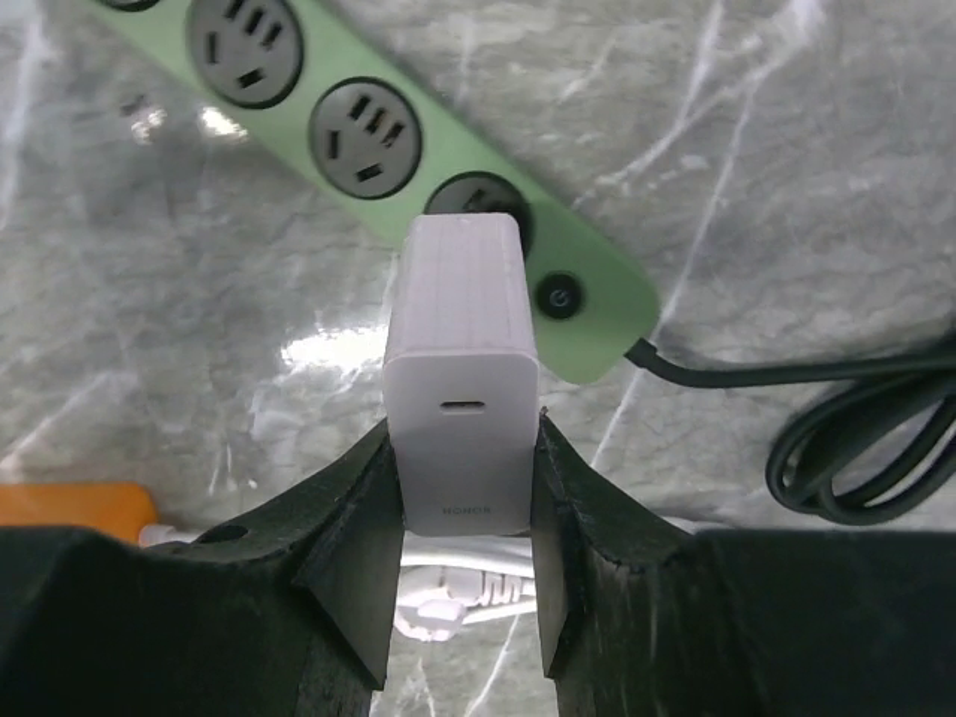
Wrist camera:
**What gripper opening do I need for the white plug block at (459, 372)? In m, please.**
Maybe 0.028 m.

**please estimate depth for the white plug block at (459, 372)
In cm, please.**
Looks like 10.6 cm.

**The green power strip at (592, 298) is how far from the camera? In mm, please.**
Maybe 196 mm.

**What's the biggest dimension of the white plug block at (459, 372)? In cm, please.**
Roughly 7.4 cm at its longest.

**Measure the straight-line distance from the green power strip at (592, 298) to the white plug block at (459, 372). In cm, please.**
Straight line: 10.1 cm.

